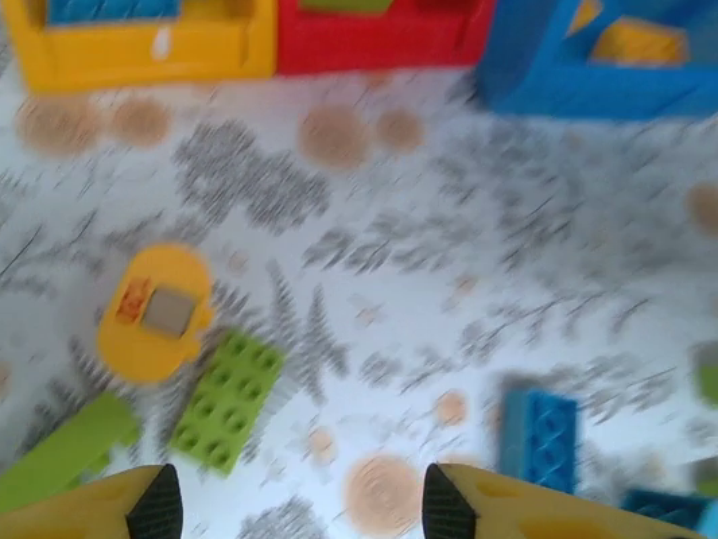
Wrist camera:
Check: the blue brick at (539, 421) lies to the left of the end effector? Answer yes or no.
No.
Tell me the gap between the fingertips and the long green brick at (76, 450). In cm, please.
14.7 cm.
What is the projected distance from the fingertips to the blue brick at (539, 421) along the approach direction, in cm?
14.1 cm.
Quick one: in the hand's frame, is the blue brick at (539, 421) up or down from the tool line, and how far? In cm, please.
9.9 cm down.
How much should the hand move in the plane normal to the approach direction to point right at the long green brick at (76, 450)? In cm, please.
8.8 cm to the left, 7.4 cm down.
